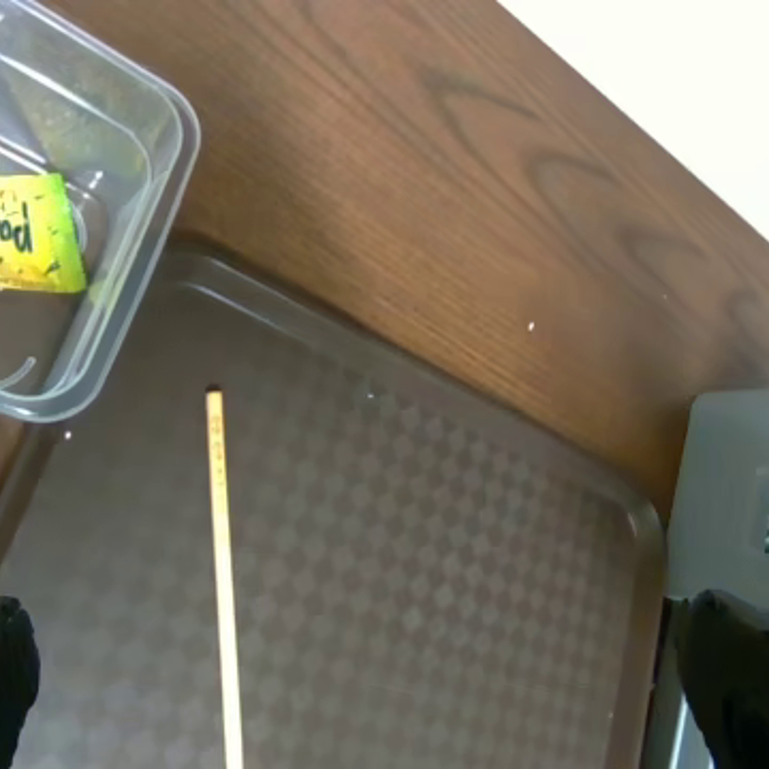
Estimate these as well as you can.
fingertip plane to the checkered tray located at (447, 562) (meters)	0.246
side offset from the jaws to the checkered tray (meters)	0.055 to the right
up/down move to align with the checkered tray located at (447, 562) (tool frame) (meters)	0.198 down
